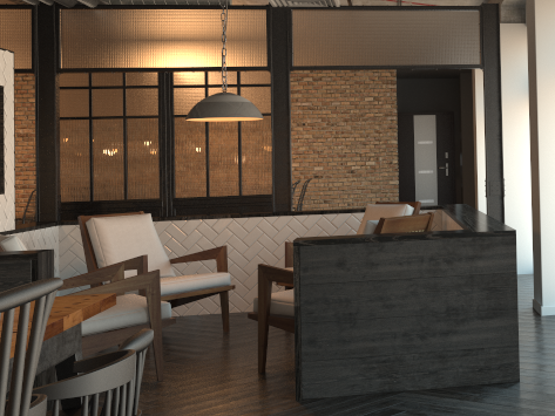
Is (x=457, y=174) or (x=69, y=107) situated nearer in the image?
(x=69, y=107)

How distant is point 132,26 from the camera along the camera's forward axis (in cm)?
969

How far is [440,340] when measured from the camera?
532 centimetres

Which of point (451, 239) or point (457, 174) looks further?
point (457, 174)

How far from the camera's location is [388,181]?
14.2 meters

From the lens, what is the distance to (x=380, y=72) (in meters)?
14.2

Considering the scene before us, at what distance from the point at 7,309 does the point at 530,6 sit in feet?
21.2

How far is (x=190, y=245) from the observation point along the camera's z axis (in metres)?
8.94

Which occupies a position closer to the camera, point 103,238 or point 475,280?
point 475,280

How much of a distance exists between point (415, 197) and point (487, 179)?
736 centimetres

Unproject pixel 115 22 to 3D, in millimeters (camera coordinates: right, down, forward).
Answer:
(-1387, -1688, 9702)

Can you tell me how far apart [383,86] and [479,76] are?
1.75 meters

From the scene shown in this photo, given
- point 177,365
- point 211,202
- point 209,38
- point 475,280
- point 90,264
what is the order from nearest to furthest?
point 475,280
point 177,365
point 90,264
point 209,38
point 211,202

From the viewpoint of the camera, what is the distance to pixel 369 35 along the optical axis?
9459 mm

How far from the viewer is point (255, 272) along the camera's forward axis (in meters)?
8.90

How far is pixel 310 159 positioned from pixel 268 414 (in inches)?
367

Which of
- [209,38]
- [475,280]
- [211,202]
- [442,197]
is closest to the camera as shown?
[475,280]

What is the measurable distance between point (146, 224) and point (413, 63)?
2.87m

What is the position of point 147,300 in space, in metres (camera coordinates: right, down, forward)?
(-0.69, 0.52, 6.26)

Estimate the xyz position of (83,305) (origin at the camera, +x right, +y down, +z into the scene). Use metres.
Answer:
(-0.57, 0.30, 3.53)

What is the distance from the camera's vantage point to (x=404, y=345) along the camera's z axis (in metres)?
5.35

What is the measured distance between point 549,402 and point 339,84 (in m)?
9.88

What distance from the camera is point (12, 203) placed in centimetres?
804
